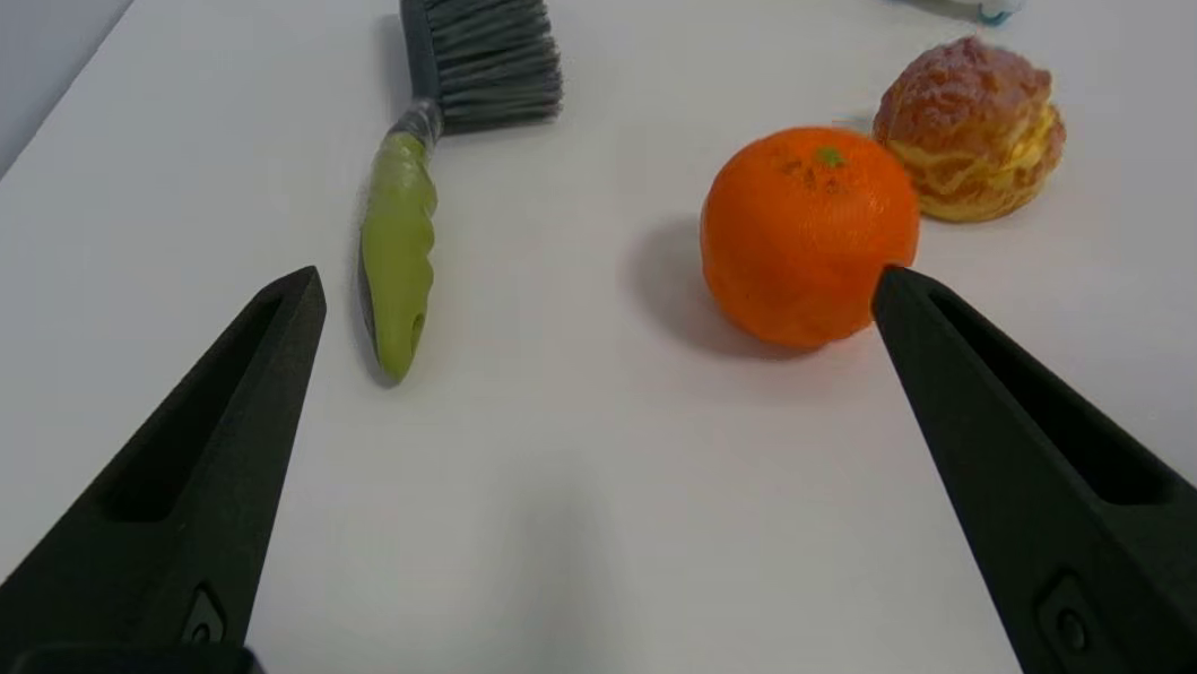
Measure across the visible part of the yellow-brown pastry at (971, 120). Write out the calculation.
True size ≈ 7.7 cm
Edges: (927, 51), (1025, 203)
Apparent size = sqrt((1025 - 927)^2 + (203 - 51)^2) = 181 px
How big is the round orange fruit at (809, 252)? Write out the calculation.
True size ≈ 7.5 cm
Edges: (809, 128), (809, 348)
Apparent size = 348 - 128 = 220 px
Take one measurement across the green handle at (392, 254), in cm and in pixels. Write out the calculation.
True size ≈ 2.5 cm
Edges: (361, 254), (427, 256)
Apparent size = sqrt((427 - 361)^2 + (256 - 254)^2) = 66 px
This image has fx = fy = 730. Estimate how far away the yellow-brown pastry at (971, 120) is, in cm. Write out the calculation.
Depth = focal length * true size / apparent size = 730 * 7.7 / 181 = 31.1 cm
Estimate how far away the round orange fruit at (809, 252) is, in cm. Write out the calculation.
Depth = focal length * true size / apparent size = 730 * 7.5 / 220 = 24.9 cm
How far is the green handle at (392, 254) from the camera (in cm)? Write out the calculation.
Depth = focal length * true size / apparent size = 730 * 2.5 / 66 = 27.7 cm
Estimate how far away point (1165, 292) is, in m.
0.290
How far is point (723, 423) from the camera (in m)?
0.258
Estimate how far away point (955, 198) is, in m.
0.308
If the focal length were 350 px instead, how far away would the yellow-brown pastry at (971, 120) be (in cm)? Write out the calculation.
Depth = focal length * true size / apparent size = 350 * 7.7 / 181 = 14.9 cm
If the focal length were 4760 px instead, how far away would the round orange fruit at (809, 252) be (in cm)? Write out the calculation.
Depth = focal length * true size / apparent size = 4760 * 7.5 / 220 = 162.3 cm
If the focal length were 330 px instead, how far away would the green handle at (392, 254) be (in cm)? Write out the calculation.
Depth = focal length * true size / apparent size = 330 * 2.5 / 66 = 12.5 cm
